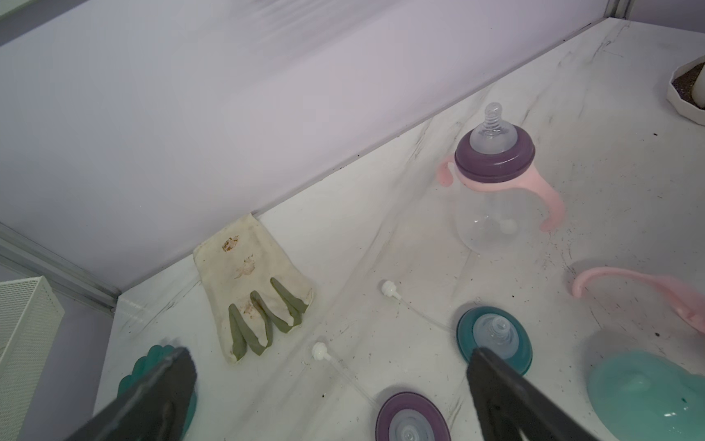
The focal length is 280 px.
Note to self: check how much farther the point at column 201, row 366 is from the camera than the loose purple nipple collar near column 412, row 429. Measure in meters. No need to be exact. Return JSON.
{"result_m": 0.12}

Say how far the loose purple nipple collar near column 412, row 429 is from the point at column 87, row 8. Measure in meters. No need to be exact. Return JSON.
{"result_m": 0.55}

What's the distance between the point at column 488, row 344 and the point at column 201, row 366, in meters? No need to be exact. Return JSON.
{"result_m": 0.36}

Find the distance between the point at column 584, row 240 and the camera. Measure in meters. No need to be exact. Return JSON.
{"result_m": 0.34}

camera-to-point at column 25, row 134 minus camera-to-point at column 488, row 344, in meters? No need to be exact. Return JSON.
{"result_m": 0.06}

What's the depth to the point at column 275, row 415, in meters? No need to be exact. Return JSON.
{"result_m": 0.32}

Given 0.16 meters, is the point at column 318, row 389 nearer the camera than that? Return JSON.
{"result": false}

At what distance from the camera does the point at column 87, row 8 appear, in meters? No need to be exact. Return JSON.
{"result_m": 0.29}

